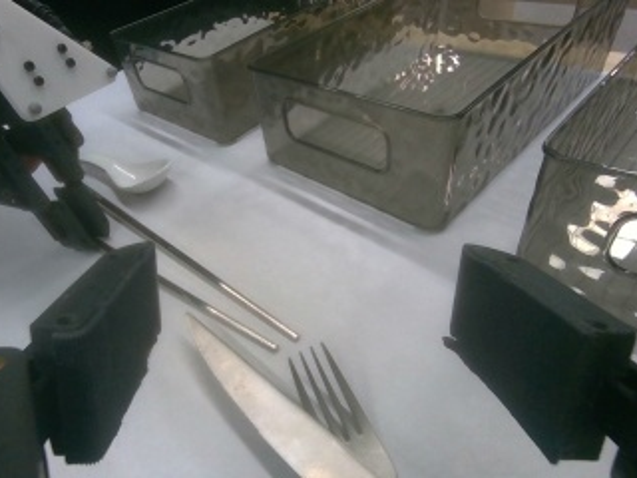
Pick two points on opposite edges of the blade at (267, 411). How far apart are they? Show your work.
True size ≈ 1.6 cm
Opposite edges: (256, 424), (282, 395)
Size in the image = √((282 - 256)² + (424 - 395)²) = 39 px
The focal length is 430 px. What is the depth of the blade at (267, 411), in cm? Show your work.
Depth = focal length × true size / size in the image = 430 × 1.6 / 39 = 17.6 cm
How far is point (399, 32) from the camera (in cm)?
39.3
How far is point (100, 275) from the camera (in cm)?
8.0
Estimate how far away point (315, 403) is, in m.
0.195
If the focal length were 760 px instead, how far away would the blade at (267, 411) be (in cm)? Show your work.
Depth = focal length × true size / size in the image = 760 × 1.6 / 39 = 31.2 cm
